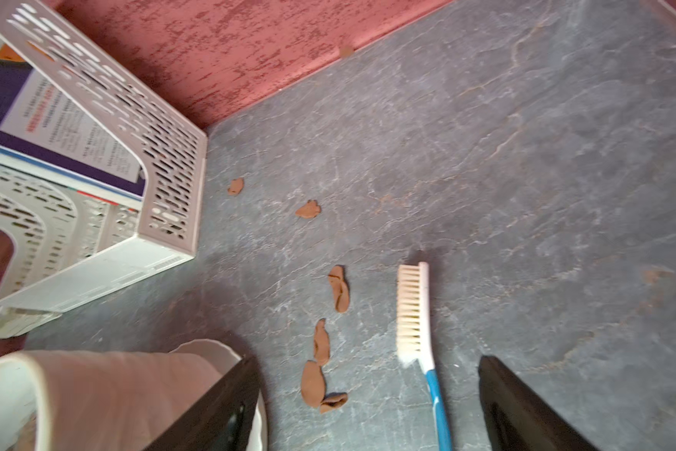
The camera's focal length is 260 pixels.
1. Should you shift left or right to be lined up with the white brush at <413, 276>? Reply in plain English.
Right!
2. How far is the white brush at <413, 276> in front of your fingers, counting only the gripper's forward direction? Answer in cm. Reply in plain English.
14.7cm in the pointing direction.
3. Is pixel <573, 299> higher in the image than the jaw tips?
Yes.
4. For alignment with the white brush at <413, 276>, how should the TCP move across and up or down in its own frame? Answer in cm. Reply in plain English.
You'd move 4.7cm to the right and 6.7cm down.
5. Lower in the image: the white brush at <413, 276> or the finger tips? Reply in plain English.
The finger tips are lower in the image.
